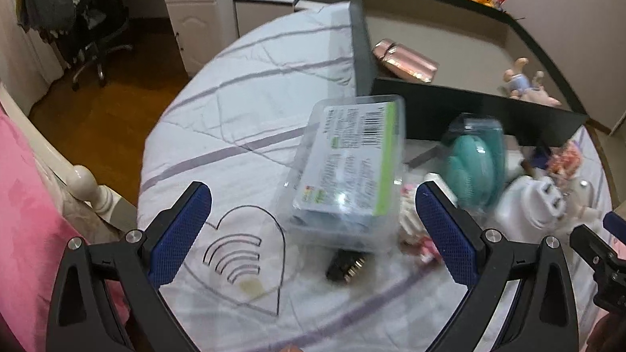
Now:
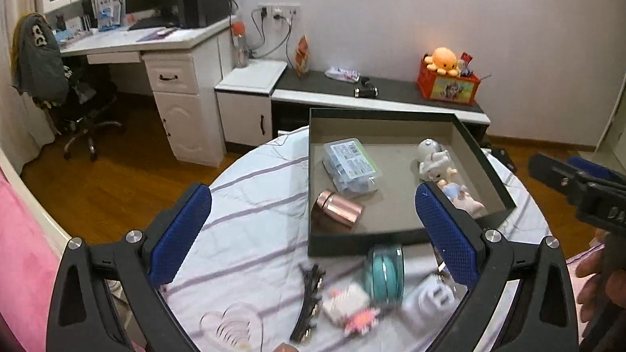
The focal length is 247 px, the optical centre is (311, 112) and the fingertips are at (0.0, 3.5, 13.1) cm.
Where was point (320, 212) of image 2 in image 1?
[379, 64]
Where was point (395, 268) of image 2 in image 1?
[493, 153]
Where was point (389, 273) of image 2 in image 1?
[485, 160]
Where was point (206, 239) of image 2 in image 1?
[206, 107]
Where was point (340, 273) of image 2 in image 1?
[408, 162]
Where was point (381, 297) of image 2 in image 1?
[475, 193]
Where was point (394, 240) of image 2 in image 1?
[484, 113]
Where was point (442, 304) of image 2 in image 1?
[554, 208]
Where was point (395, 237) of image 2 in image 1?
[484, 106]
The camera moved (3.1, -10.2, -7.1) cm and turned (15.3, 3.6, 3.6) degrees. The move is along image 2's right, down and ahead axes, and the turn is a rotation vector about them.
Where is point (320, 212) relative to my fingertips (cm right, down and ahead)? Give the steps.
Match in image 1: (379, 64)
Lens distortion: too large to triangulate
Depth ≈ 26.5 cm
Right of the camera ≈ 1.0 cm
Down from the camera ≈ 11.4 cm
From the fingertips = (right, down, depth) − fingertips = (1.0, 11.4, 26.5) − (0.0, 3.5, 13.1) = (1.0, 7.9, 13.4) cm
Would the fingertips close on that exact spot? no
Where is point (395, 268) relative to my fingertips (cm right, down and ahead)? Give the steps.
Match in image 1: (493, 153)
Lens distortion: too large to triangulate
Depth ≈ 19.5 cm
Right of the camera ≈ 8.2 cm
Down from the camera ≈ 15.2 cm
From the fingertips = (right, down, depth) − fingertips = (8.2, 15.2, 19.5) − (0.0, 3.5, 13.1) = (8.2, 11.7, 6.4) cm
Would the fingertips close on that exact spot? no
